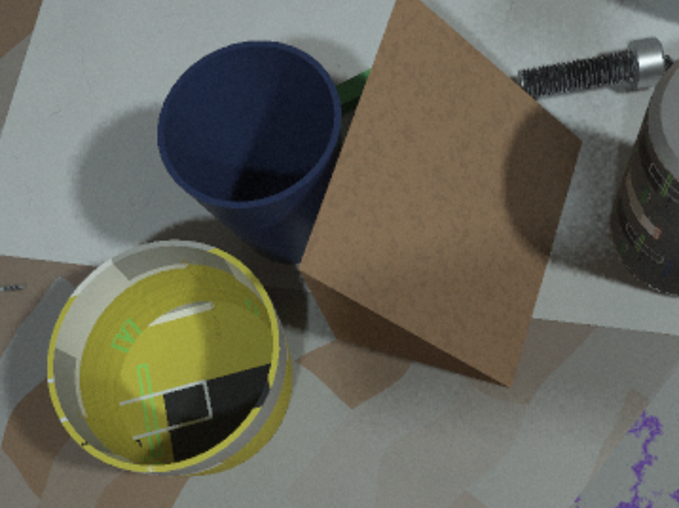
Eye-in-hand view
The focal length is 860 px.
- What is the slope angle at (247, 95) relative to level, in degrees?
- 82 degrees
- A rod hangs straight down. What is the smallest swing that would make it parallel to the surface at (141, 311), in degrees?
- 9 degrees
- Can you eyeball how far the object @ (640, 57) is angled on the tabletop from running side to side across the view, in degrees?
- 6 degrees
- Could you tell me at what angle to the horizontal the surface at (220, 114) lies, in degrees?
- 82 degrees
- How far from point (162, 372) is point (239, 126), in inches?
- 5.2 in
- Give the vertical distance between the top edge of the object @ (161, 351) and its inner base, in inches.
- 2.4 in
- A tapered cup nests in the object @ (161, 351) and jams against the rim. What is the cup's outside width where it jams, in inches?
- 4.0 in
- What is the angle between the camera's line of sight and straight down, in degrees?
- 24 degrees
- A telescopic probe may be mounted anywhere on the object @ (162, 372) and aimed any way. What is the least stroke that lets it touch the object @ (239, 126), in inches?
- 0.5 in
